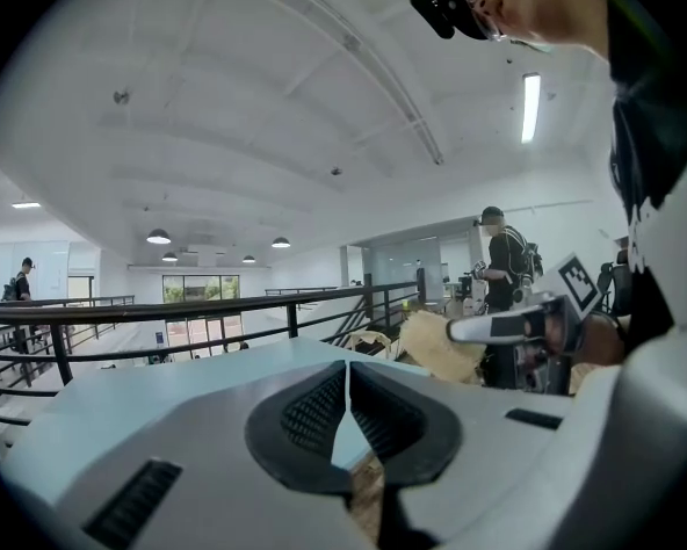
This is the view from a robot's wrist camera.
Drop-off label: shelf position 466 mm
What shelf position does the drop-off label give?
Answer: 466 mm
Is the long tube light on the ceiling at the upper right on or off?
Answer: The tube light is on.
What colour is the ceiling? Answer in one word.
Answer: White
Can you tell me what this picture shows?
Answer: A fisheye view from a gripper over a pale table in a bright, white-walled indoor space, with people wearing caps and railings in the background.
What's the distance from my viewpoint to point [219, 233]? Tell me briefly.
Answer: Somewhere near 5.56 m.
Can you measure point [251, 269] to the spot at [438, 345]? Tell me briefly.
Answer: Around 7.17 m.
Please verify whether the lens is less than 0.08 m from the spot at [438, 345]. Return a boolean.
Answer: False
